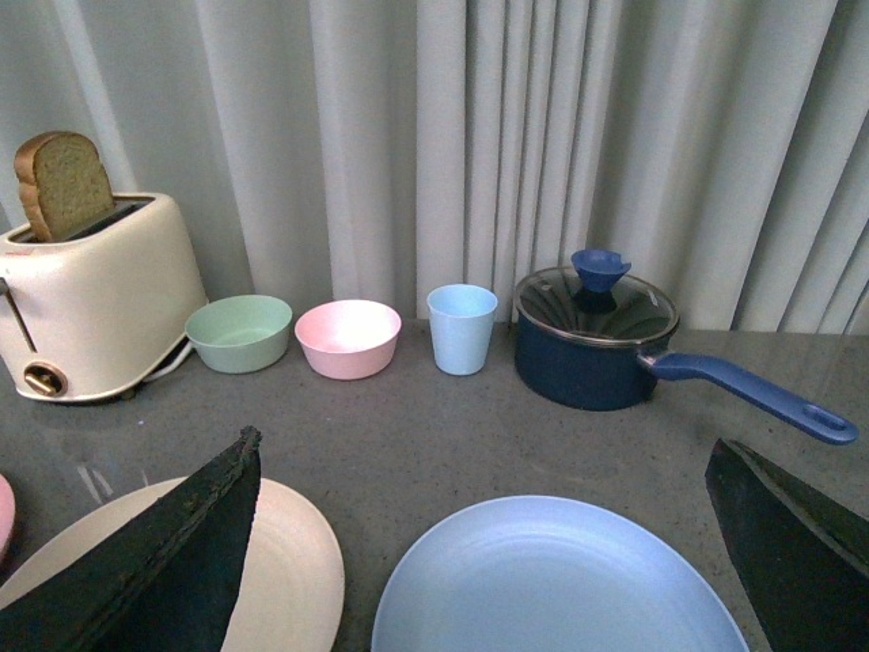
In the picture, does the cream plate located at (291, 596) sit to the left or to the right of the jaws of the gripper?

left

From the camera's view, does the light blue plate located at (520, 573) sit to the right or to the left of the cream plate located at (291, 596)?

right

Would the fingertips overshoot the level of the light blue plate located at (520, 573) were the gripper moved 92 mm forward along its axis?

no

